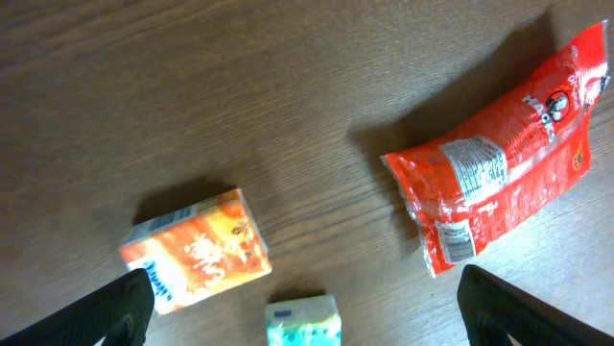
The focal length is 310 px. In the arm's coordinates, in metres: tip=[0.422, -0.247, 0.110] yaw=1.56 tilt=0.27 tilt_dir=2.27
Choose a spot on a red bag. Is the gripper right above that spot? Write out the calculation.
Red bag: at (478, 178)
Spot straight below the gripper: (269, 176)
Gap right in the picture ≈ 0.120 m
Gap up in the picture ≈ 0.005 m
Picture right, in the arm's axes = (cos(yaw), sin(yaw)) = (cos(1.56), sin(1.56)) = (0.011, 1.000)
Picture up, in the arm's axes = (-sin(yaw), cos(yaw)) = (-1.000, 0.011)
Move = gap right × picture right + gap up × picture up = 0.120 × (0.011, 1.000) + 0.005 × (-1.000, 0.011) = (-0.004, 0.120) m
New position = tip + move = (0.422, -0.247) + (-0.004, 0.120) = (0.418, -0.127) m
Distance to move = √((-0.004)² + 0.120²) = 0.120 m
Lined up (within 0.02 m)? 0.120 ≥ 0.02, so no
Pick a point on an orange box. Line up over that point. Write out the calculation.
Orange box: at (197, 246)
Spot straight below the gripper: (269, 176)
Gap right in the picture ≈ -0.046 m
Gap up in the picture ≈ -0.032 m
Picture right, in the arm's axes = (cos(yaw), sin(yaw)) = (cos(1.56), sin(1.56)) = (0.011, 1.000)
Picture up, in the arm's axes = (-sin(yaw), cos(yaw)) = (-1.000, 0.011)
Move = gap right × picture right + gap up × picture up = -0.046 × (0.011, 1.000) + (-0.032) × (-1.000, 0.011) = (0.031, -0.046) m
New position = tip + move = (0.422, -0.247) + (0.031, -0.046) = (0.453, -0.293) m
Distance to move = √(0.031² + (-0.046)²) = 0.055 m
Lined up before the move (within 0.02 m)? 0.055 ≥ 0.02, so no
